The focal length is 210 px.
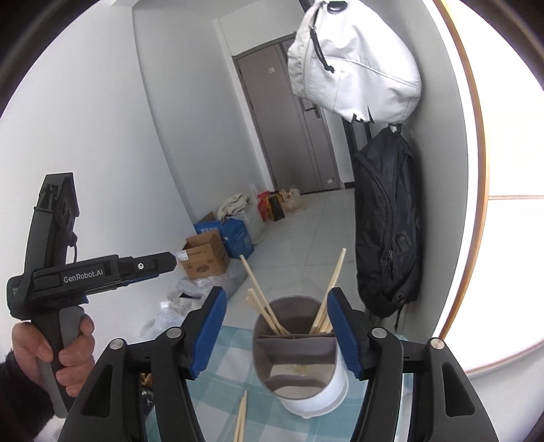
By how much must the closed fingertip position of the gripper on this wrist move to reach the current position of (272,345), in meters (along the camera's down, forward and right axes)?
(0.106, 0.120, -0.008)

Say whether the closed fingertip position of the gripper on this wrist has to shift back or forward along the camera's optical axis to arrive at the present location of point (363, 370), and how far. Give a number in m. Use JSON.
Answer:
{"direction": "back", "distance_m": 0.066}

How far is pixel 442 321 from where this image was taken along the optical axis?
0.27m

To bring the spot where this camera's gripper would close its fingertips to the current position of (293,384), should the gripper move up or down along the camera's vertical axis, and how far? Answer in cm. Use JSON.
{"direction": "down", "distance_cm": 15.5}

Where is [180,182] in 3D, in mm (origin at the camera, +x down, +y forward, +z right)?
(-383, 1357, -697)

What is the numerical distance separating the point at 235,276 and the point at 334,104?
1.12 metres

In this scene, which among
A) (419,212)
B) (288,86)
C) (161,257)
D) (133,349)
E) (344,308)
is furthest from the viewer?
(288,86)

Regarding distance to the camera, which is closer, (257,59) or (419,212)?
(419,212)

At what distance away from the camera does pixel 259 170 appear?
250.8 centimetres

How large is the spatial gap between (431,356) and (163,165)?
1477 mm

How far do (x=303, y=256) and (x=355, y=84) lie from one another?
1.21 m

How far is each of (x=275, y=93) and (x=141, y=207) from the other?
1.94 meters

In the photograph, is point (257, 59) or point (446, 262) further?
point (257, 59)

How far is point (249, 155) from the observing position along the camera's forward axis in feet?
7.53

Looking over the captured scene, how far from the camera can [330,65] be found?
22.9 cm

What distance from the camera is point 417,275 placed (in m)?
0.40

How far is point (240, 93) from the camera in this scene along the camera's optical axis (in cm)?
207.3

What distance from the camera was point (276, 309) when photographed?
266 millimetres

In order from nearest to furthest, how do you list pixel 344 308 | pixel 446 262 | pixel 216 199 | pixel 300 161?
pixel 344 308, pixel 446 262, pixel 216 199, pixel 300 161

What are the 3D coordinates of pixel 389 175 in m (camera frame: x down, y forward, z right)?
(-0.112, 0.339, 0.206)

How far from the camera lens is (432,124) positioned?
21.8 cm

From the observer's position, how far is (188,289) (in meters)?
1.20

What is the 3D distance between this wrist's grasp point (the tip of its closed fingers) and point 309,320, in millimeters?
156

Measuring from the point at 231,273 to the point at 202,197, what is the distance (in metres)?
0.70

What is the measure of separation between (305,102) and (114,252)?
7.438 ft

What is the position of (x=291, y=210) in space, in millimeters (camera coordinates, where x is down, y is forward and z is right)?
(-260, 2098, 136)

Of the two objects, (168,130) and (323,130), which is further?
(323,130)
